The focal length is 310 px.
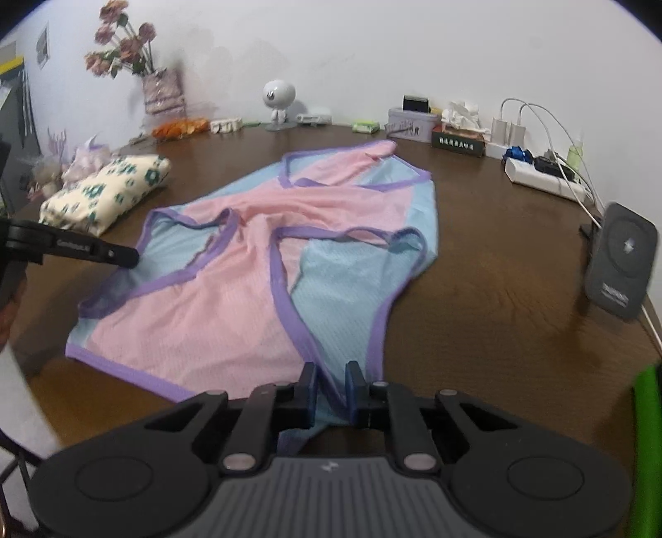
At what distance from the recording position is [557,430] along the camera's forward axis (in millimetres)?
131

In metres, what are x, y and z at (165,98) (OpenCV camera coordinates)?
(-0.547, -0.662, 0.741)

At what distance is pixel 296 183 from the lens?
35.6 cm

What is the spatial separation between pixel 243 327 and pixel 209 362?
0.03 m

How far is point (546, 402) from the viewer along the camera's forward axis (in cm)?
14.5

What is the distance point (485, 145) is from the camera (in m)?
0.50

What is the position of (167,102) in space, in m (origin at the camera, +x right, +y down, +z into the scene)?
(-0.543, -0.649, 0.754)

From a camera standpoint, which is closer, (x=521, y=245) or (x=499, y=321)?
(x=499, y=321)

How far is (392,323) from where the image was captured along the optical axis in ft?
0.65

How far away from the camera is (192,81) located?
0.76 metres

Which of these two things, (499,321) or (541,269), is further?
(541,269)

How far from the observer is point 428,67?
51.1 centimetres

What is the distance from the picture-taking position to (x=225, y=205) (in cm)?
30.1

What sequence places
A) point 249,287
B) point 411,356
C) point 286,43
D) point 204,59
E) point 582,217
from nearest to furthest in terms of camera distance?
point 411,356 < point 249,287 < point 582,217 < point 286,43 < point 204,59

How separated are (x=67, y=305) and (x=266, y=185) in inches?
10.66

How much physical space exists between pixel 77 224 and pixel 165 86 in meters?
0.75

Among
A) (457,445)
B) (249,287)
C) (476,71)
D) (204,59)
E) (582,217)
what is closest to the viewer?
(457,445)

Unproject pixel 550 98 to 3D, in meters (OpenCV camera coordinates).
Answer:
(0.466, -0.426, 0.417)

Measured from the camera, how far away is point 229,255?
25.2cm

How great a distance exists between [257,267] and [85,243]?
152 millimetres

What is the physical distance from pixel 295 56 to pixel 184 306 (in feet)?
2.46

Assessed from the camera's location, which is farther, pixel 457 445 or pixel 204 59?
pixel 204 59

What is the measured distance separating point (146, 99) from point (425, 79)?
0.87m
